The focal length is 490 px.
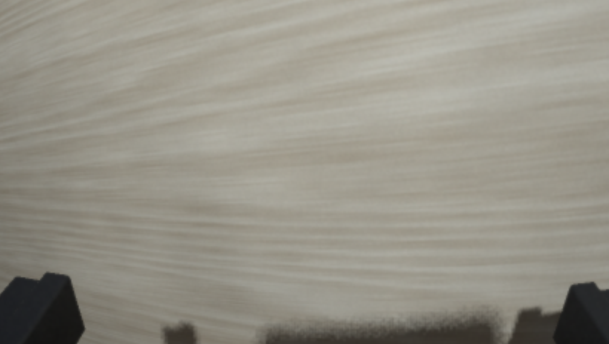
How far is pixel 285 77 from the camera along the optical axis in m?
0.12

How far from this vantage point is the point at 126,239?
0.585 feet

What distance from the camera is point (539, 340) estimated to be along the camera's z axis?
0.418ft

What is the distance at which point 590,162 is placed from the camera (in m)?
0.10

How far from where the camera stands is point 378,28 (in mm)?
108

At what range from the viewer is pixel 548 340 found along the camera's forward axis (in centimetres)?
12.6
